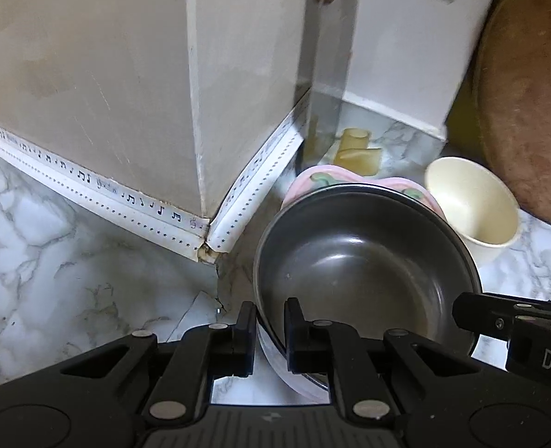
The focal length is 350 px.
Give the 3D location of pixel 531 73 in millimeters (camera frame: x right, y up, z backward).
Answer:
(251, 147, -247)

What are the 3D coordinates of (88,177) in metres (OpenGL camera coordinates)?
(-0.151, 0.038, -0.252)

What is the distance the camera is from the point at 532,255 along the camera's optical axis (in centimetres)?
33.1

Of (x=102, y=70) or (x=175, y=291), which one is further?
(x=175, y=291)

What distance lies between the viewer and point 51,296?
25.1 cm

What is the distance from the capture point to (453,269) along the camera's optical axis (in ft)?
0.595

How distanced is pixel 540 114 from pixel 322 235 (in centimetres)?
28.6

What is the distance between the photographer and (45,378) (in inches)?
2.39

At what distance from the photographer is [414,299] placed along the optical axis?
0.640 ft

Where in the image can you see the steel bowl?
[367,273]

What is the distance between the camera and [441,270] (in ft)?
0.617

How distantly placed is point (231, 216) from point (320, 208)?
0.075m

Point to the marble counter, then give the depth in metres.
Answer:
(20, 264), 0.264 metres

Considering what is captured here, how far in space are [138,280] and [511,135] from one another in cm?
40.2

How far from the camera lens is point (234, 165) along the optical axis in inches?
9.14

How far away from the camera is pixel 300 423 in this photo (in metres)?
0.057

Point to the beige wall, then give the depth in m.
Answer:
[89,55], 0.154 m

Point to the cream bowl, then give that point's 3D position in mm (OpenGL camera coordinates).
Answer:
(473, 208), at (221, 17, -343)

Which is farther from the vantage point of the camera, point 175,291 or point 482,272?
point 482,272

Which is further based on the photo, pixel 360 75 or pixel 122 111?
pixel 360 75

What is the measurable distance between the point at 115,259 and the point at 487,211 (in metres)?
0.376
